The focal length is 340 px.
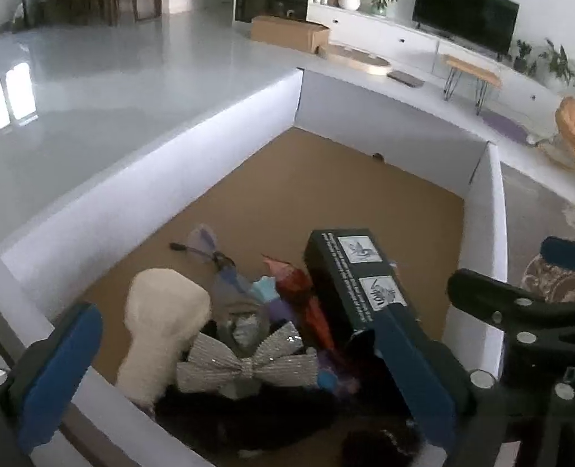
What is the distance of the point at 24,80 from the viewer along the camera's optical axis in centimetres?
143.1

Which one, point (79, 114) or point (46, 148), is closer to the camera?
point (46, 148)

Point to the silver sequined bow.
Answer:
(244, 361)

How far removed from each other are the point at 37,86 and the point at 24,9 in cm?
259.1

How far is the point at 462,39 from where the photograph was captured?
7.163 feet

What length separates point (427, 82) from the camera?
2.306 meters

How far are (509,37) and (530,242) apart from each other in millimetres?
2542

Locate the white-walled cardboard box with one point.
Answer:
(155,168)

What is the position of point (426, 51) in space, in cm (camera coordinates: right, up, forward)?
(116.2, 140.3, 233.5)

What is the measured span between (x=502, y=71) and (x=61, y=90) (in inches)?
116.25

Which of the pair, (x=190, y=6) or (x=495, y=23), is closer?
(x=495, y=23)

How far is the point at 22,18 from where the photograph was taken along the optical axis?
250.1 centimetres

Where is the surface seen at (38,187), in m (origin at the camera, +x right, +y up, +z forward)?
(-0.736, 0.130, 0.838)

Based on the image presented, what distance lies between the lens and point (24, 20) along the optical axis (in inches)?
99.74

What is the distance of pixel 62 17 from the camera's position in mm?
2778

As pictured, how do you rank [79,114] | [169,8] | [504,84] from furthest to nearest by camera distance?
[169,8], [504,84], [79,114]

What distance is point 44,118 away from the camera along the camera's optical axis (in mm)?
1134

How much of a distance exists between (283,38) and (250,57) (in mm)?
764

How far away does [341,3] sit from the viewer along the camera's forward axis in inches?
96.61
